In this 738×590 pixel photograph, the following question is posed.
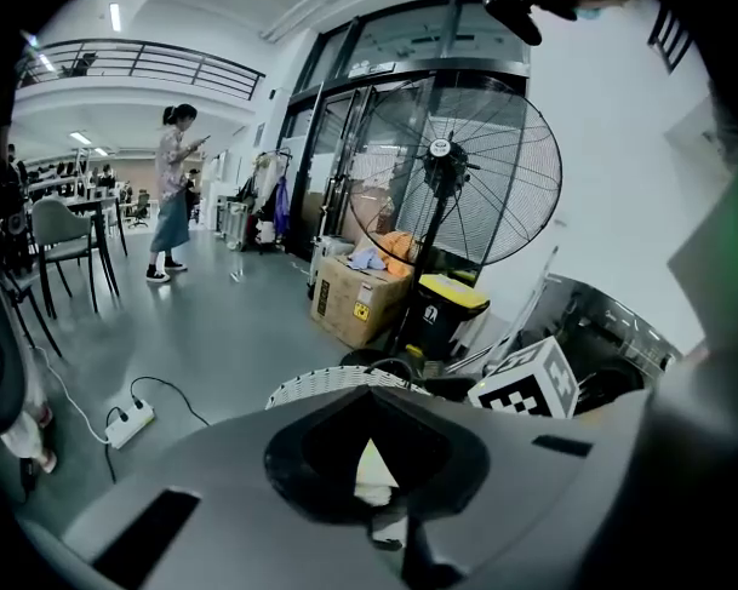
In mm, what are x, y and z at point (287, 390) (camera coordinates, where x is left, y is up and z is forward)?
(186, -221, 374)

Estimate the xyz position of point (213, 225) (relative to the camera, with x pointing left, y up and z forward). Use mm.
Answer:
(3326, 1490, 3089)

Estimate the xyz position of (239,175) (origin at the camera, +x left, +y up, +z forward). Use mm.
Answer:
(2741, 2556, 2978)

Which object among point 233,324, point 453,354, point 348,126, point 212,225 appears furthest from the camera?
point 212,225

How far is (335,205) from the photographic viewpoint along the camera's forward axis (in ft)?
6.925

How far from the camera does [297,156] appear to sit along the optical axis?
2.347 metres

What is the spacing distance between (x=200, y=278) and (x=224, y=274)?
0.829 ft

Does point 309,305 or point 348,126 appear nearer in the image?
point 309,305

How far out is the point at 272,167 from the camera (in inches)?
80.69

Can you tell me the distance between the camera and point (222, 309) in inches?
43.87

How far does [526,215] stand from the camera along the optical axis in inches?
36.04

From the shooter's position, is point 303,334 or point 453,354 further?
point 453,354

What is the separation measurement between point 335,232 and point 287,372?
1795 mm

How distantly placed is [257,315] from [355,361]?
779 millimetres

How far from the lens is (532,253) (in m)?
0.943

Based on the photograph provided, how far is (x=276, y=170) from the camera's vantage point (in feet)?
6.875

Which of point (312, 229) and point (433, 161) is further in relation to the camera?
point (312, 229)

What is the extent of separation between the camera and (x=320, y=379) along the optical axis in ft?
1.409

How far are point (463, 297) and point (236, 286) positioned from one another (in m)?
1.796

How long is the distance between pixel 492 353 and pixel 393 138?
205.5 cm

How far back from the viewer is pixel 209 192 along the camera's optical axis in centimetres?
295.7

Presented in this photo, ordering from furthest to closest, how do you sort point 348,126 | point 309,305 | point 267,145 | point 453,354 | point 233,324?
point 267,145, point 348,126, point 309,305, point 453,354, point 233,324

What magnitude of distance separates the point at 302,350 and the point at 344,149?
2262mm
